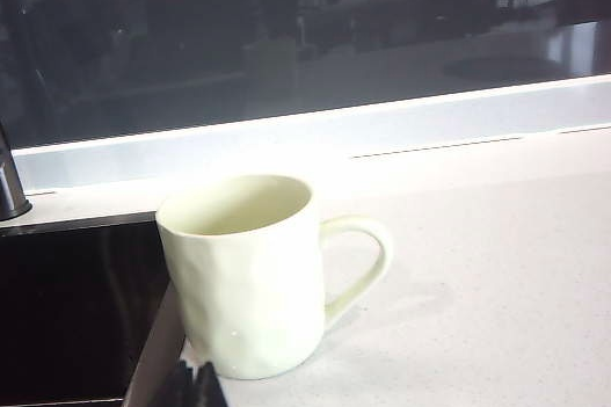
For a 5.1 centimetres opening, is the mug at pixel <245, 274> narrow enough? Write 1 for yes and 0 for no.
0
